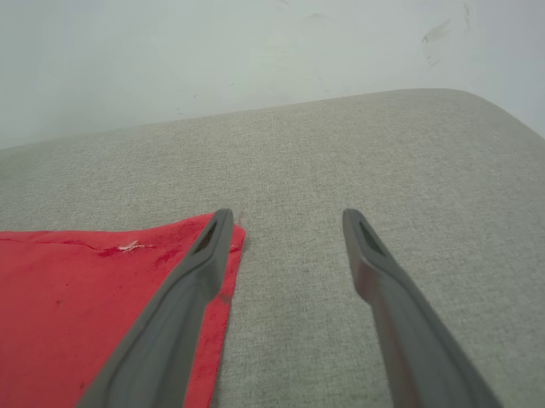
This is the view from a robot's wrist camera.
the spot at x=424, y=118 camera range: 12 inches.
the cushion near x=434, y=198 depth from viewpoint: 8 inches.
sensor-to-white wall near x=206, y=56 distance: 18 inches.
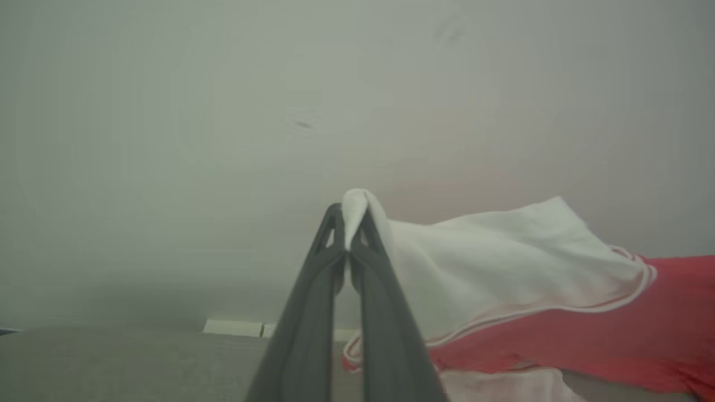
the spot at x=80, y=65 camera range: 10 inches.
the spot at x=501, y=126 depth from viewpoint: 10 inches.
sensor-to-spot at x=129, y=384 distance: 8 inches.
